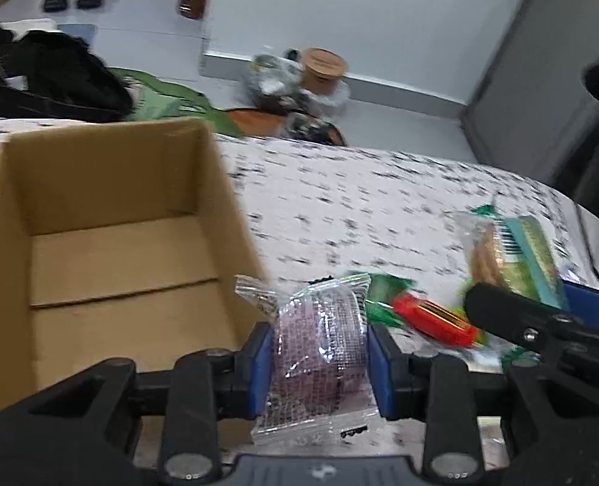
(1) When you look at this picture and think about how far things are from the camera, which would you say is nearer, point <181, 335> or point <450, 45>?
Solution: point <181, 335>
(2) Measure the straight-line distance from point <391, 451> to point <181, 335>. No need to be exact.
Solution: about 0.16m
(3) Tell me the distance between point <19, 195> and point <450, 45>. No need to be exact.
Solution: about 1.38m
